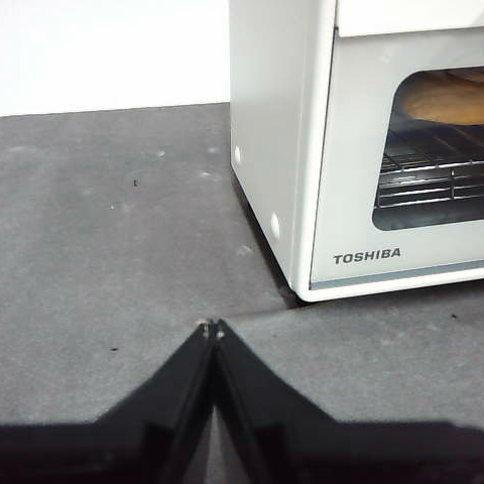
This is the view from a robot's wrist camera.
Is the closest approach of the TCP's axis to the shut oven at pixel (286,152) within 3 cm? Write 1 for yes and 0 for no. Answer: 0
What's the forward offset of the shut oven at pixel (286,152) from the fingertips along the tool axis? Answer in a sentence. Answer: The forward distance from the fingertips along the tool axis to the shut oven at pixel (286,152) is 5.9 in.
